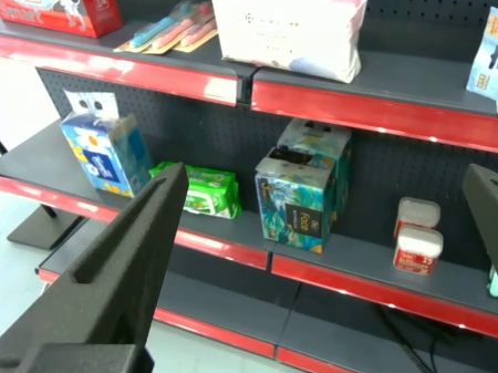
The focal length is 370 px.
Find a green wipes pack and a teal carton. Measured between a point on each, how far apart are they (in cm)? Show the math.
Green wipes pack: at (214, 188), depth ≈ 75.1 cm
Teal carton: at (103, 134), depth ≈ 72.5 cm
Difference across the image ≈ 24.0 cm
Depth difference = 75.1 - 72.5 = 2.6 cm
Distance = √(difference across the image² + depth difference²) = √(24.0² + 2.6²) = 24.1 cm
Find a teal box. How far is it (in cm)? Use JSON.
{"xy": [294, 184], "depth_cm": 63.6}
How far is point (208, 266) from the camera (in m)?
1.08
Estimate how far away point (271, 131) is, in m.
0.80
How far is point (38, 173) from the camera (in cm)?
88.3
